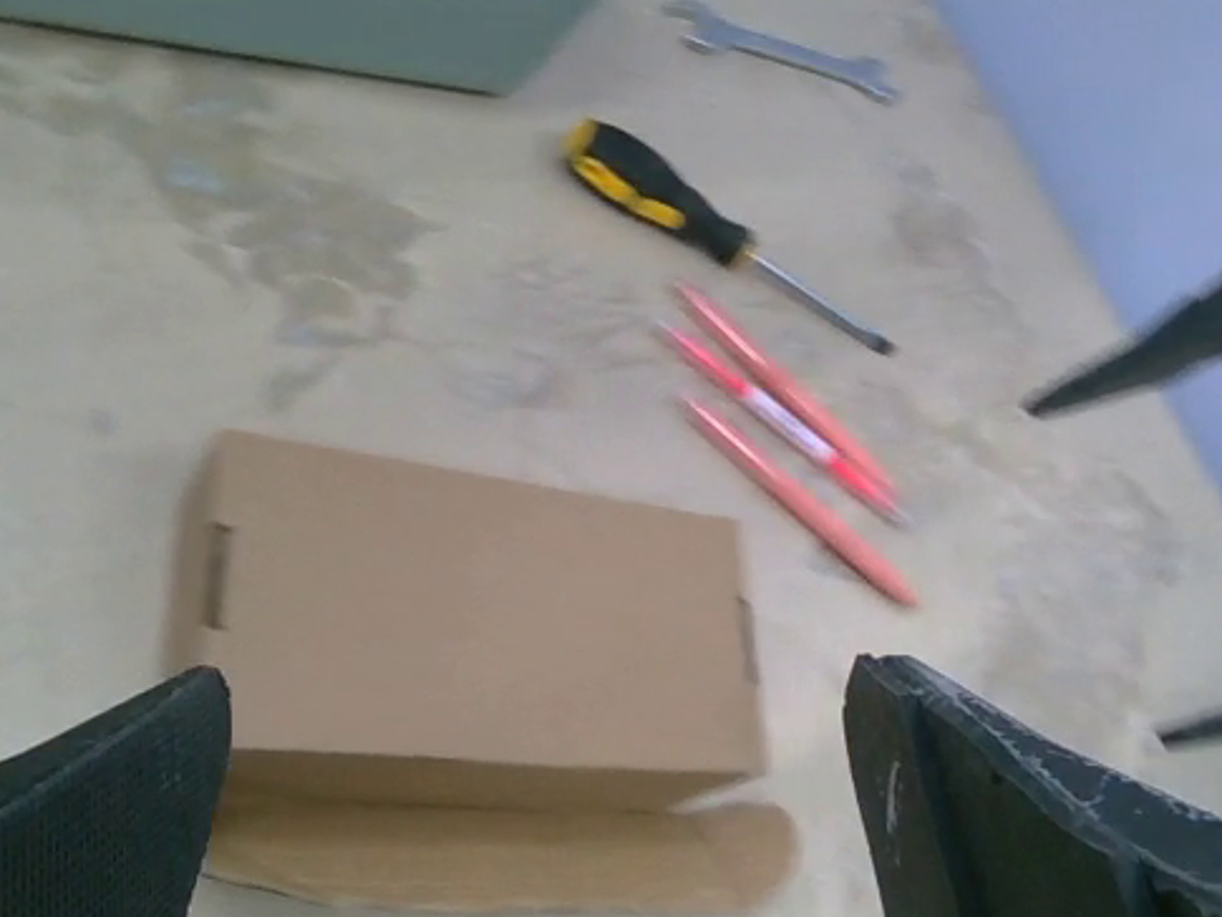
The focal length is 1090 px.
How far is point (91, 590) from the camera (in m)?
0.32
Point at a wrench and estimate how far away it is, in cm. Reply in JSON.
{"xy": [716, 34], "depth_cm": 60.2}
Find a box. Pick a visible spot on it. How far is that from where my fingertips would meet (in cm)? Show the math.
Where the fingertips would meet: at (553, 676), depth ≈ 14.8 cm
Box: at (472, 633), depth ≈ 31.8 cm
Forward = object depth - fingertip depth = 31.8 - 14.8 = 17.0 cm
Right of the fingertips ≈ -3.3 cm
Down from the fingertips ≈ 1.5 cm
Straight-line distance = √(forward² + right² + down²) = √(17.0² + (-3.3)² + 1.5²) = 17.4 cm
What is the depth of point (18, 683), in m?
0.30
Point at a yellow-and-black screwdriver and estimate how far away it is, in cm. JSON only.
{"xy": [613, 162], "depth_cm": 47.9}
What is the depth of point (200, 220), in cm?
38.7
